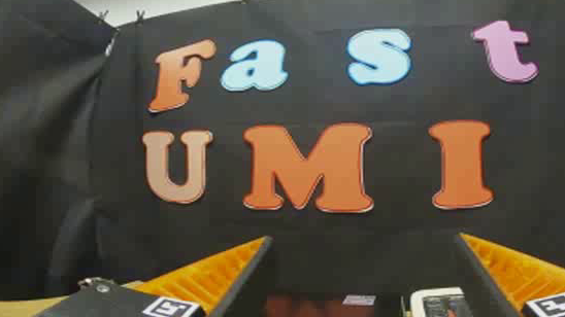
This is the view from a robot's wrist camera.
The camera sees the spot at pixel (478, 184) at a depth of 806 mm.
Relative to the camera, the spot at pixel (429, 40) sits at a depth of 898 mm.
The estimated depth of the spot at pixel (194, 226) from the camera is 1067 mm.
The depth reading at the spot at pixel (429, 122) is 869 mm.
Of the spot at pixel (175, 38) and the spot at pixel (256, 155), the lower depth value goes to the spot at pixel (256, 155).
